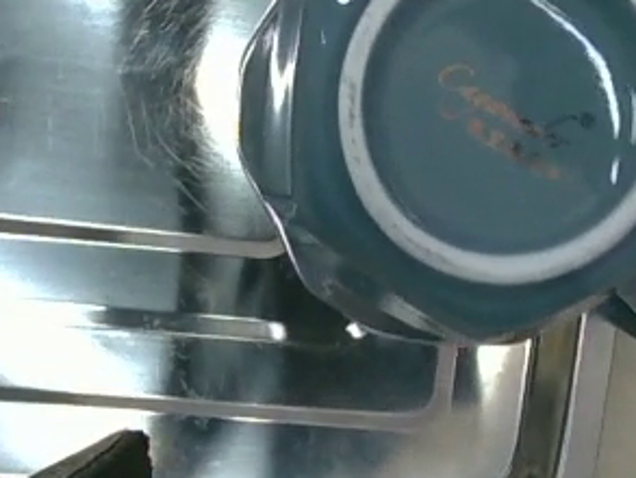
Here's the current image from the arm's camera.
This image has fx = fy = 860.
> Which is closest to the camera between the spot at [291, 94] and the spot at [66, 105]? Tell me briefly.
Looks like the spot at [291, 94].
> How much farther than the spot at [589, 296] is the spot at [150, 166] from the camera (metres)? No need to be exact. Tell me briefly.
0.11m more distance.
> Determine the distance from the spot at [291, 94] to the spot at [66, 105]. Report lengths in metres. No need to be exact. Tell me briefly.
About 0.12m.
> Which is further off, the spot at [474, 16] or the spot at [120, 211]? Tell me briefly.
The spot at [120, 211] is farther.
